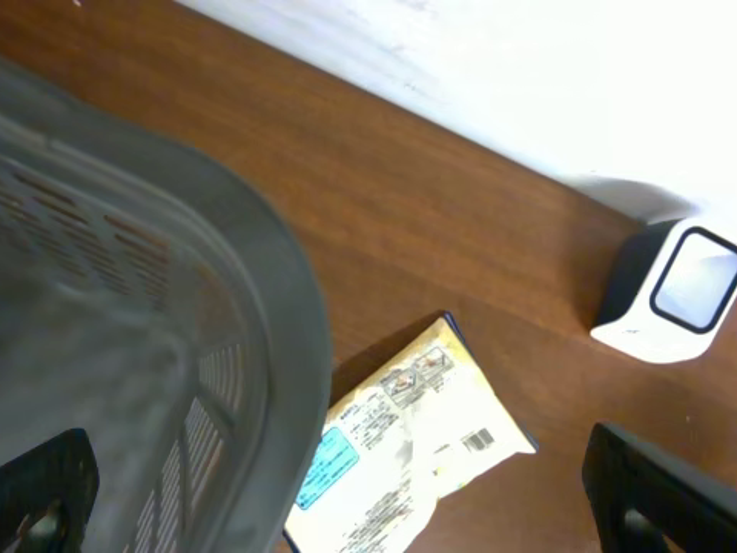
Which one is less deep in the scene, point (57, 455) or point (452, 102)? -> Point (57, 455)
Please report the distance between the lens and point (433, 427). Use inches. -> 16.1 inches
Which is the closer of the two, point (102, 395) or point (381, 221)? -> Point (102, 395)
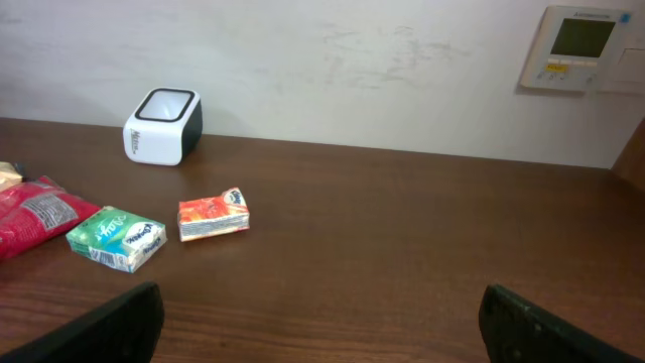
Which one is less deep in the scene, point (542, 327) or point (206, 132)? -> Point (542, 327)
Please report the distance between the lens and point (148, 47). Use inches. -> 22.0 inches
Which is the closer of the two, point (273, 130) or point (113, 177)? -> Point (113, 177)
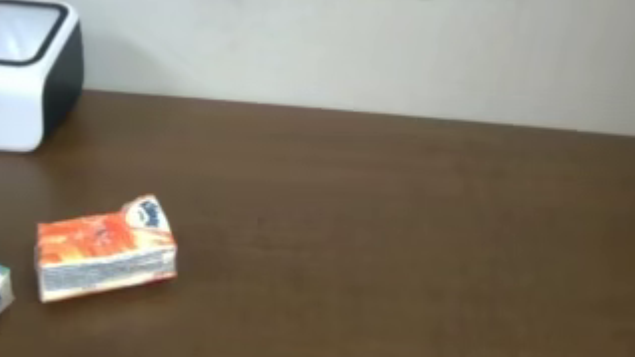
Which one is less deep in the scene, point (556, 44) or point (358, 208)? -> Point (358, 208)
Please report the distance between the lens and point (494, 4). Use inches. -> 23.0 inches
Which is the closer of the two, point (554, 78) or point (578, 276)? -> Point (578, 276)
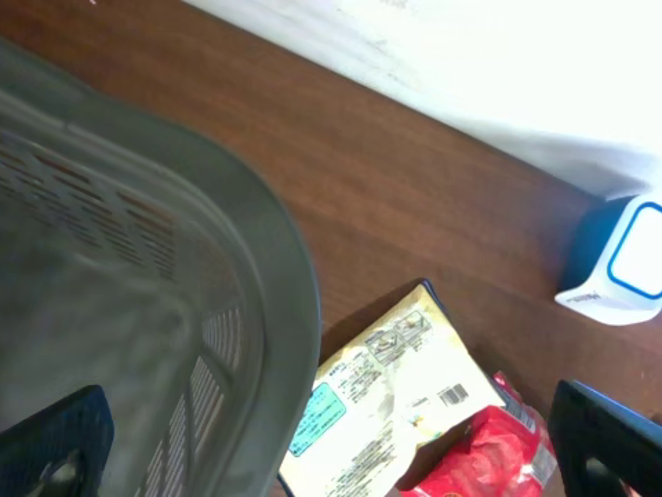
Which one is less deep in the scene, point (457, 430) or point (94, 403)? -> Point (94, 403)
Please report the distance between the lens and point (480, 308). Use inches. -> 18.6 inches
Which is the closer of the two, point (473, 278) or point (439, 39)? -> Point (439, 39)
